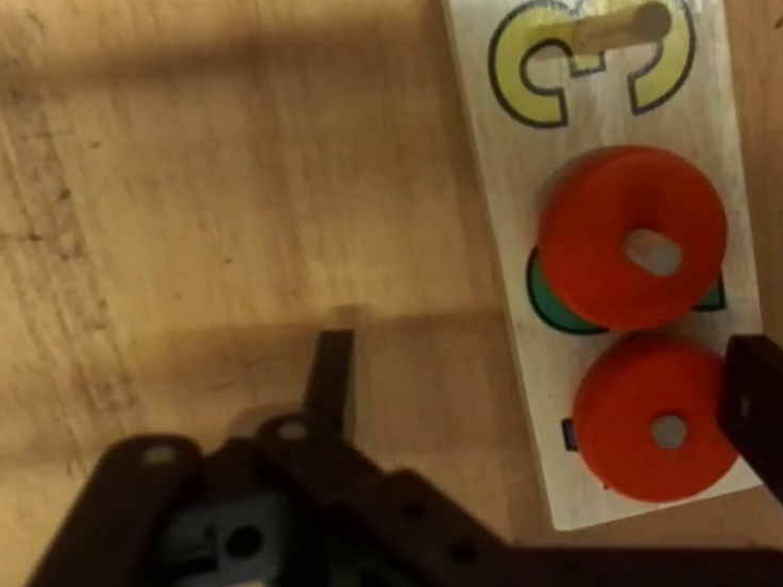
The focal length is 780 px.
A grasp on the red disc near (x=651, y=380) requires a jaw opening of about 3.0 cm.
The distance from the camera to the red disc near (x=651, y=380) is 16.3 cm.
